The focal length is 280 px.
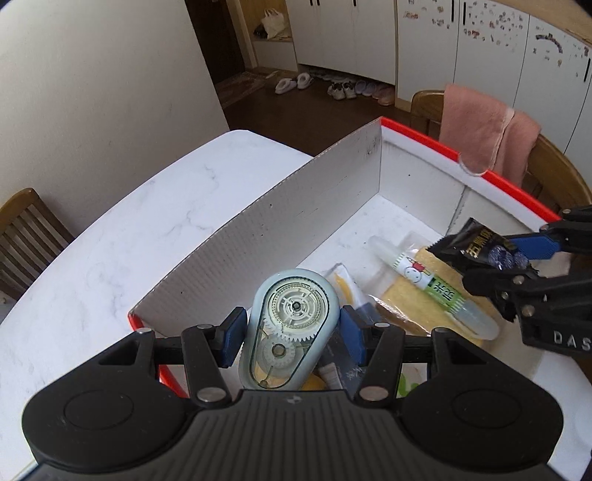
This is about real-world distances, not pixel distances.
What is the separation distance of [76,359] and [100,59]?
1.00m

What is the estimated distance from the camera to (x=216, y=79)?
2.45 m

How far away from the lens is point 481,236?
0.509ft

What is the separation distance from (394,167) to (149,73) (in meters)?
1.05

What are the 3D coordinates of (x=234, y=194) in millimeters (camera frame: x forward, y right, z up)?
(373, -82, 73)

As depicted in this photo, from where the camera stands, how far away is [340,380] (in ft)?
0.64

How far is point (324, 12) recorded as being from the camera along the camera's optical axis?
150.3 cm

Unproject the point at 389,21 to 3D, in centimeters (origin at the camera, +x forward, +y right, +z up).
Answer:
(124.4, 61.5, 143.5)

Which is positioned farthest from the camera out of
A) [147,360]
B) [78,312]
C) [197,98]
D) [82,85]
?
[197,98]

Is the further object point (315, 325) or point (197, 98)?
point (197, 98)

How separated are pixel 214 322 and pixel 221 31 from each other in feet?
9.93

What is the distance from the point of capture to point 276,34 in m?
2.07

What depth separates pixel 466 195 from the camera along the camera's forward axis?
0.22 meters

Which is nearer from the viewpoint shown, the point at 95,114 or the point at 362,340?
the point at 362,340

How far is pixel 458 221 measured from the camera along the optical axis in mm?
245

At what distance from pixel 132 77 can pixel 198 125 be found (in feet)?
1.33

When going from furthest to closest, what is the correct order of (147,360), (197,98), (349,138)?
(197,98) > (349,138) > (147,360)

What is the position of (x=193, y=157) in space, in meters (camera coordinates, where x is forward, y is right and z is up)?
(0.446, -0.174, 0.157)

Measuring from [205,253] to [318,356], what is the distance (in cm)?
10.7

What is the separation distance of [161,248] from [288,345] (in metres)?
0.27

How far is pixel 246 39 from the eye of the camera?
88.49 inches

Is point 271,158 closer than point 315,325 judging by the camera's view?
No

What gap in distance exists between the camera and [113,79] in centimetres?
73.0
